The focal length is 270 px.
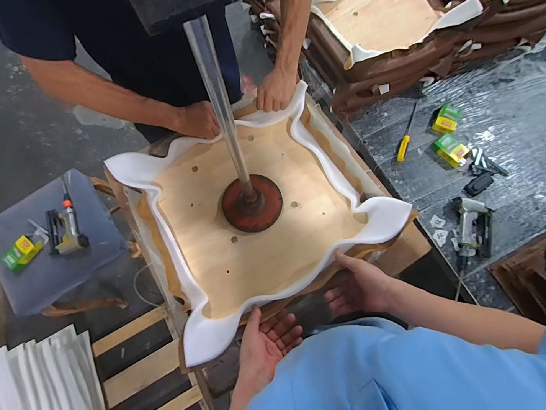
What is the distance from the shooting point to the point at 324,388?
0.269 meters

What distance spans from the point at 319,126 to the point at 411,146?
0.560 meters

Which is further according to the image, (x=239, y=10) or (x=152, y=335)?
(x=239, y=10)

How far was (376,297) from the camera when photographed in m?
0.511

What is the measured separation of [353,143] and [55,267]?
1.281 metres

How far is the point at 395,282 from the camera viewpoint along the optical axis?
19.13 inches

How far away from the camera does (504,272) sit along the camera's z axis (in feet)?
2.866

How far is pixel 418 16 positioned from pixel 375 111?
0.352 meters

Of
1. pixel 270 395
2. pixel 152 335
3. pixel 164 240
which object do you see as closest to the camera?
pixel 270 395

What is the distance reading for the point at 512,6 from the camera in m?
1.108

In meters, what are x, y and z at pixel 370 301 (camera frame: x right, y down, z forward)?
(0.195, 0.192, 0.530)

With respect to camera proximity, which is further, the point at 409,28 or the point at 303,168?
the point at 409,28

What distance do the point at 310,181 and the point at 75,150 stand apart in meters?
2.051

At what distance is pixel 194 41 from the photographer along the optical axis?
22.1cm

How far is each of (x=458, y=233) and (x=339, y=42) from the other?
0.808 m

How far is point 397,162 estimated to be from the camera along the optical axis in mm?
1040

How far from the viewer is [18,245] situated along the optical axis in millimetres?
1006

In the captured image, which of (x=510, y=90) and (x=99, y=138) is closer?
(x=510, y=90)

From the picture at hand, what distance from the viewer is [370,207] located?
23.62 inches

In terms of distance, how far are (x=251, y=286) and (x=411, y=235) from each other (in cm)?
41.4

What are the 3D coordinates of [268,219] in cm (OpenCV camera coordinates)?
(-1.2, 3.6, 64.2)

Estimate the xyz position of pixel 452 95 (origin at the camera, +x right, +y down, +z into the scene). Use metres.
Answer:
(0.762, -0.465, 1.129)

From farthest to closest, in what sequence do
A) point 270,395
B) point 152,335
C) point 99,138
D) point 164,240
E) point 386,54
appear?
1. point 99,138
2. point 152,335
3. point 386,54
4. point 164,240
5. point 270,395
